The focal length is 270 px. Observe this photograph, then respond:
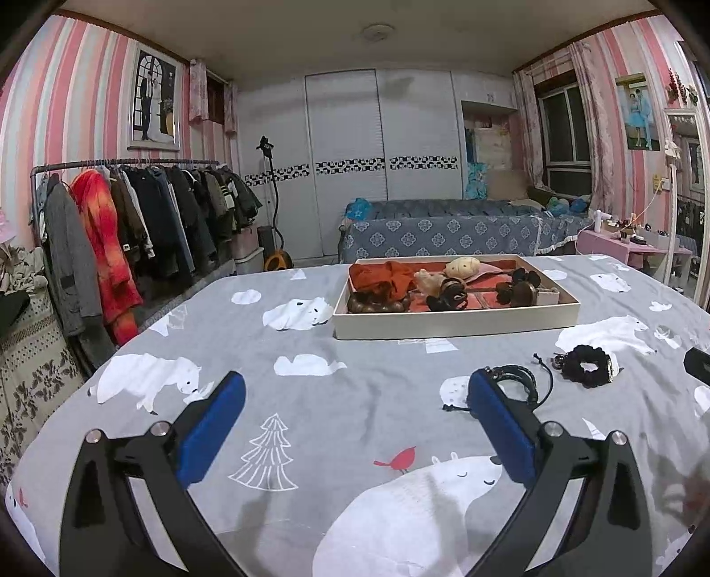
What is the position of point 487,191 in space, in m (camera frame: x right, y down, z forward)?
(1.768, -1.290, 3.192)

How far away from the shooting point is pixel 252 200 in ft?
7.870

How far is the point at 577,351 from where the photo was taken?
0.695 feet

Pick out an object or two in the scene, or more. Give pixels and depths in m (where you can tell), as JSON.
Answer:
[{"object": "black cord bracelet", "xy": [518, 378]}, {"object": "black scrunchie", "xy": [589, 364]}, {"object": "cream tray", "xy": [457, 321], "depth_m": 0.299}, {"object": "clothes rack", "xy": [132, 230], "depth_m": 0.987}, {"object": "bed", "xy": [444, 230], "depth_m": 1.501}]

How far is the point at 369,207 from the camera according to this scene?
114.08 inches

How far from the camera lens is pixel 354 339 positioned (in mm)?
324

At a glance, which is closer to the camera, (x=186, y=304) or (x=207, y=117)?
(x=186, y=304)

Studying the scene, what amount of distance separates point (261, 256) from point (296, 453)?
10.353 feet

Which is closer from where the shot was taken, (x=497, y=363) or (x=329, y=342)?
(x=497, y=363)

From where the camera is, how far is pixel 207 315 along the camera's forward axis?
41.3 cm

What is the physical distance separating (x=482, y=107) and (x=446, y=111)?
608 millimetres

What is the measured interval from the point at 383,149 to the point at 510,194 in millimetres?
1804

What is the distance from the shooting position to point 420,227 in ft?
4.925

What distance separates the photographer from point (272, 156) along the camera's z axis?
3.177 metres

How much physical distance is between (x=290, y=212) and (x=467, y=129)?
105.94 inches

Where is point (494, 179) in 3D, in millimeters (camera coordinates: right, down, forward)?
(1871, -1474, 3134)

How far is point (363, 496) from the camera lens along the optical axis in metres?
0.137

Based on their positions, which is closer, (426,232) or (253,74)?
(426,232)
